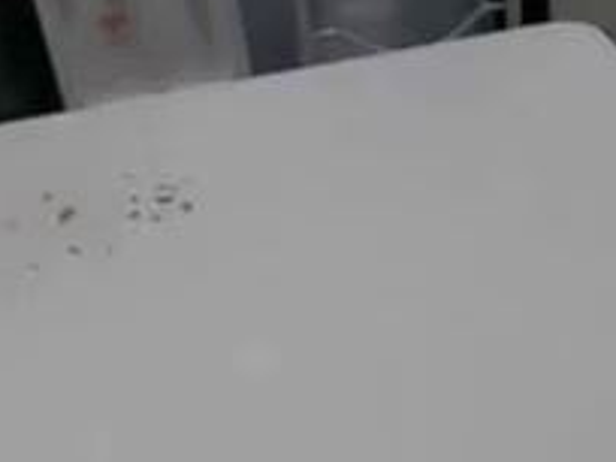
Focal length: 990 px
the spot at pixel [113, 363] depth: 417mm
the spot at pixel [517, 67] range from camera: 614mm
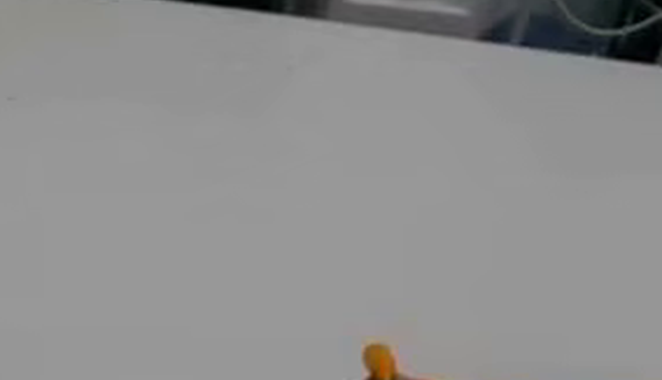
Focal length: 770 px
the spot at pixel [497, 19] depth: 1655mm
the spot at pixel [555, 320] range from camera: 294mm
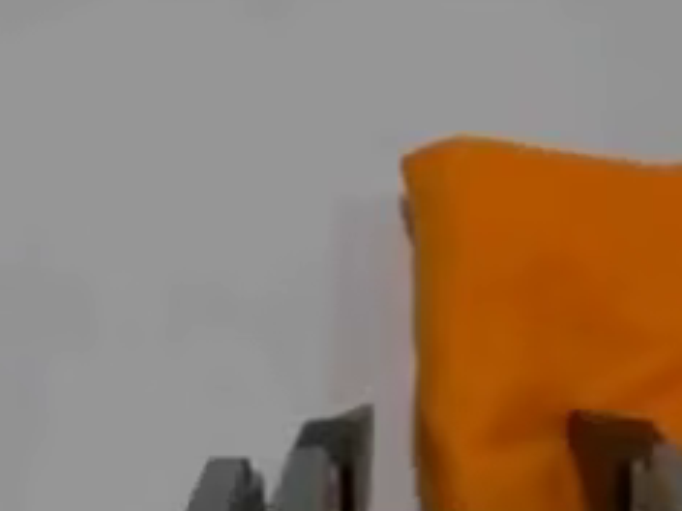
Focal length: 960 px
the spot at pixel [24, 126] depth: 316mm
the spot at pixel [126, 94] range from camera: 330mm
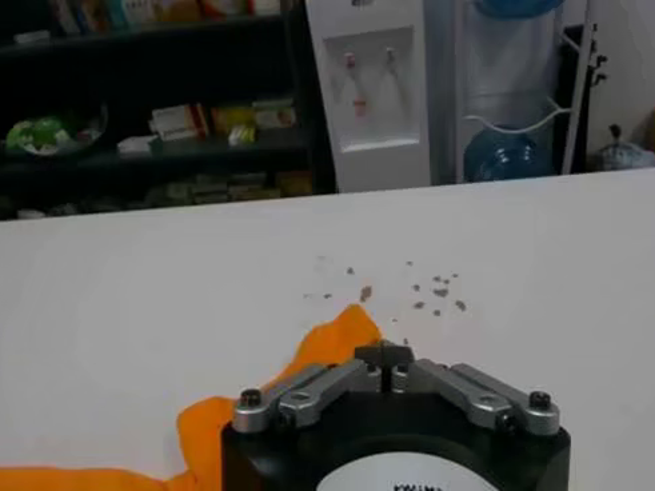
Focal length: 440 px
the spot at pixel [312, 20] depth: 1134mm
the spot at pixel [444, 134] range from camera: 1639mm
